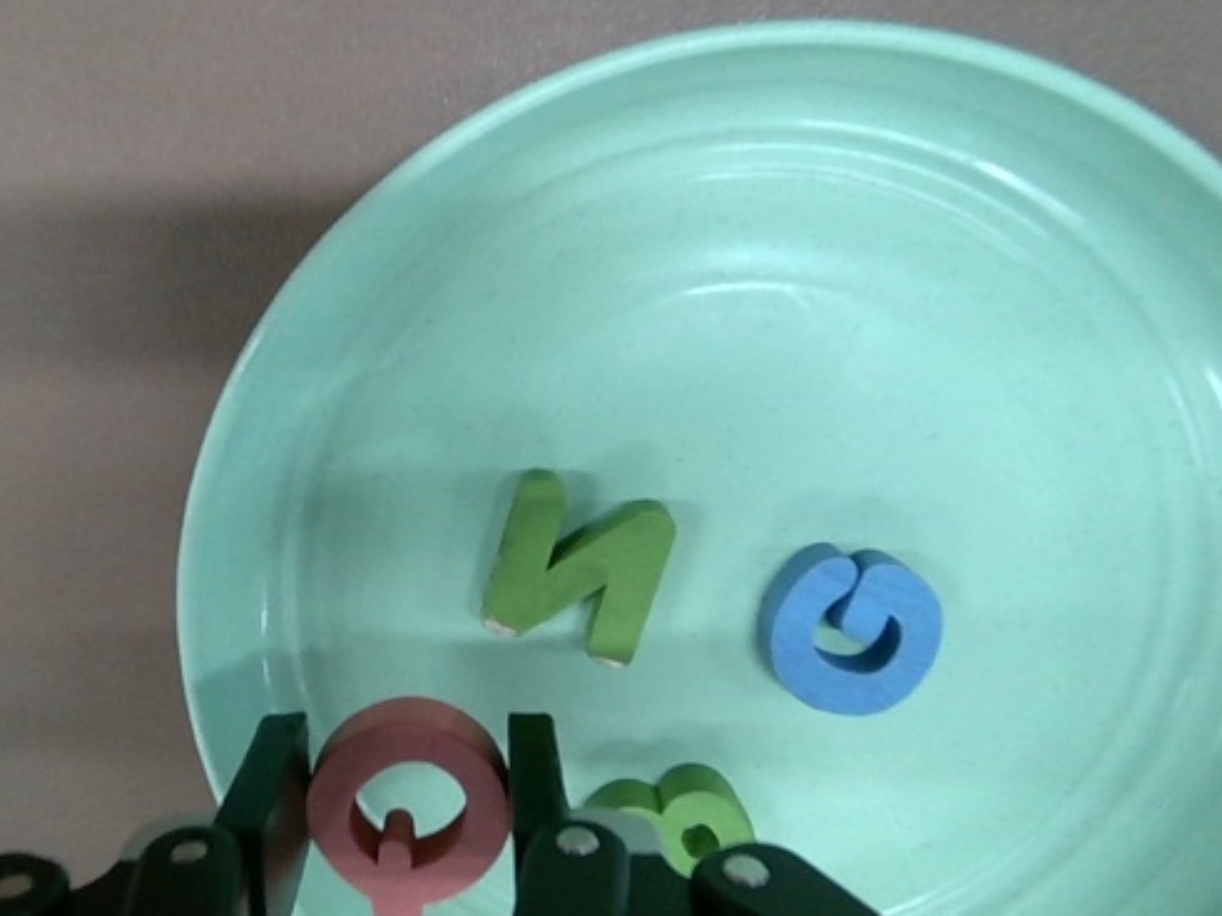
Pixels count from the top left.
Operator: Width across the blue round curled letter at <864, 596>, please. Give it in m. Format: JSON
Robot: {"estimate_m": 0.032}
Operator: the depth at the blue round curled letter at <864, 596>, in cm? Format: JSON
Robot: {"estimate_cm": 17.2}
